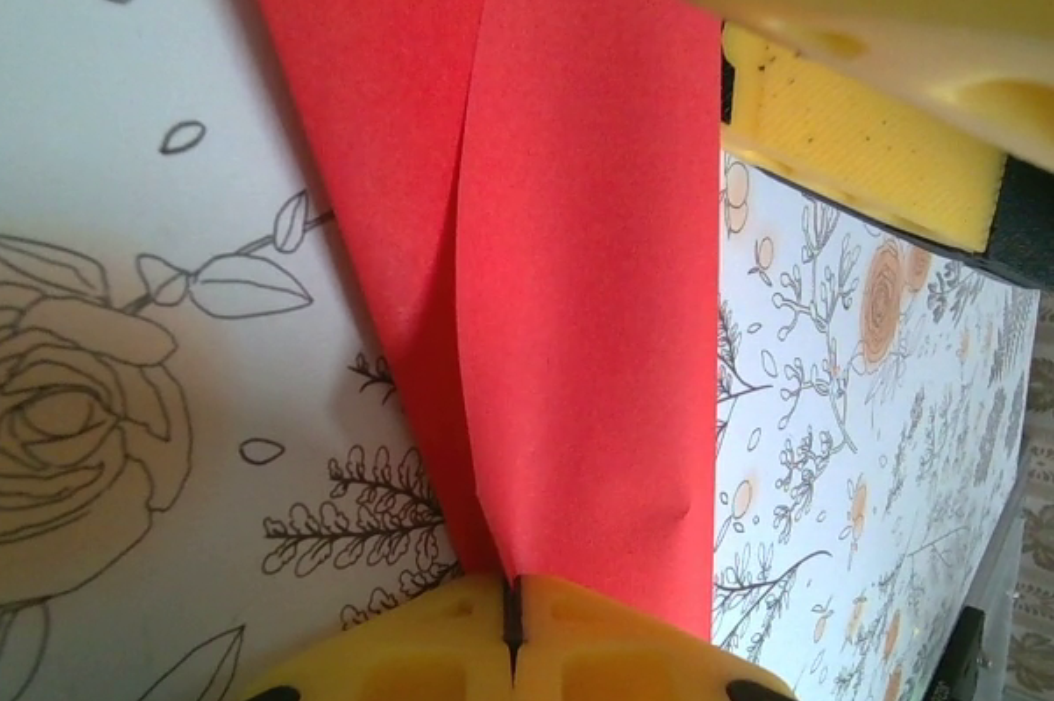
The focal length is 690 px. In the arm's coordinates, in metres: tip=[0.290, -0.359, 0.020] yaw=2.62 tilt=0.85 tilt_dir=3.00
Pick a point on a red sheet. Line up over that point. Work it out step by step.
Red sheet: at (505, 99)
Going straight down, the gripper lands at: (492, 599)
Error right in the image ≈ -0.004 m
Error up in the image ≈ 0.066 m
Image right, in the arm's axes = (cos(yaw), sin(yaw)) = (cos(2.62), sin(2.62)) = (-0.867, 0.498)
Image up, in the arm's axes = (-sin(yaw), cos(yaw)) = (-0.498, -0.867)
Move = error right · image right + error up · image up = -0.004 · (-0.867, 0.498) + 0.066 · (-0.498, -0.867) = (-0.029, -0.059) m
New position = tip + move = (0.290, -0.359) + (-0.029, -0.059) = (0.261, -0.418) m
Length of the move = √((-0.029)² + (-0.059)²) = 0.066 m
Already lined up (within 0.02 m)? 0.066 ≥ 0.02, so no
